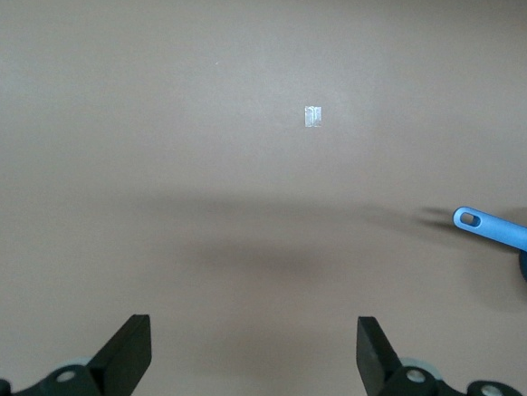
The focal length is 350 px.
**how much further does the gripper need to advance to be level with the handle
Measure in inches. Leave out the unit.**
13.0

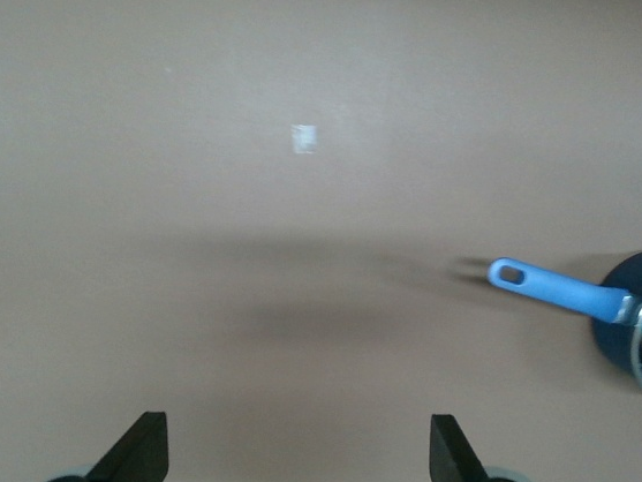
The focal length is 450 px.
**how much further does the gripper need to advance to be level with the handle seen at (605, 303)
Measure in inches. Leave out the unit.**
11.9

